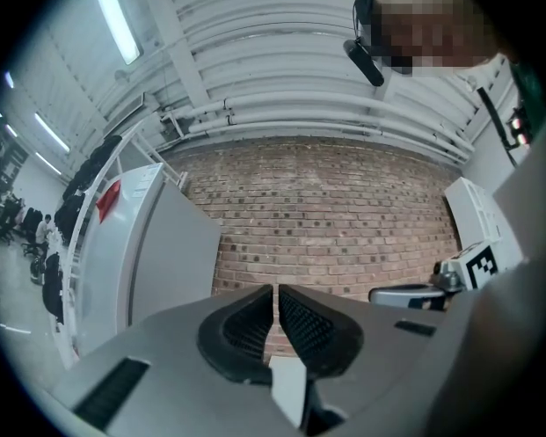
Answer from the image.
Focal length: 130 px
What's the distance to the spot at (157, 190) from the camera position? Around 35.4 centimetres.
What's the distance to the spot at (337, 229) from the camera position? Around 82.8 centimetres.
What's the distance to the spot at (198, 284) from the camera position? Around 56.6 centimetres.
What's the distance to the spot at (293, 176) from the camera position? Around 103.4 centimetres.
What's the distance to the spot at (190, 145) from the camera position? Around 144.2 centimetres.
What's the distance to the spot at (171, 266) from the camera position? Around 41.1 centimetres.
